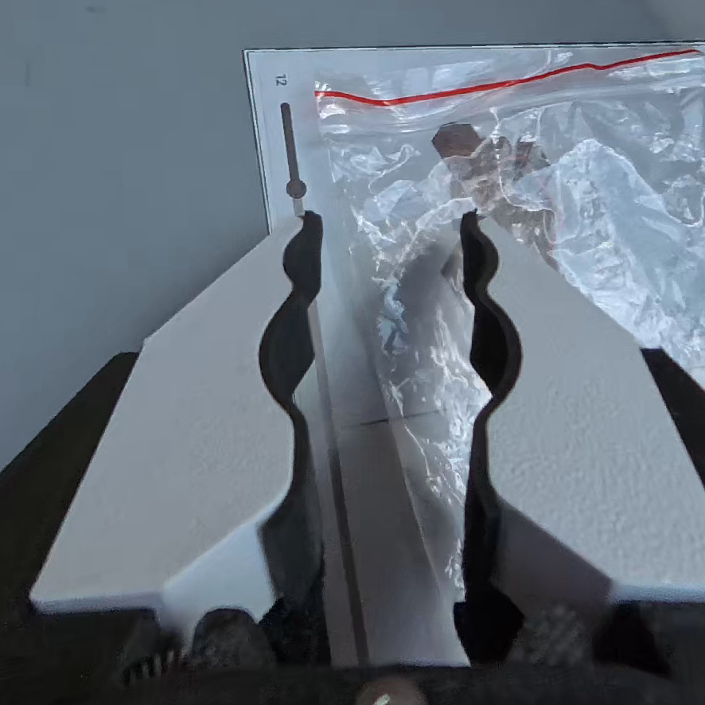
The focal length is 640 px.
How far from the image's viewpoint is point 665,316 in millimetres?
167

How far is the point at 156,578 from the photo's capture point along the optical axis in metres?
0.069

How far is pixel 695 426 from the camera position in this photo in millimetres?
80

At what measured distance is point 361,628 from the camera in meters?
0.146

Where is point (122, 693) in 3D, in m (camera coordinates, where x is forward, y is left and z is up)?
(0.058, 0.018, -0.027)

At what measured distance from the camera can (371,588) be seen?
14.7cm

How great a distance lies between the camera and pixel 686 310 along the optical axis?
0.554ft

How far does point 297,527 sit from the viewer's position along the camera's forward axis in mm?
77

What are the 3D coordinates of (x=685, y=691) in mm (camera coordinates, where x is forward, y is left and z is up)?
(54, -27, -27)

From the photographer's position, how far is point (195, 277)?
15.0 cm

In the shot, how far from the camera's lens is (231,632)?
0.064 metres
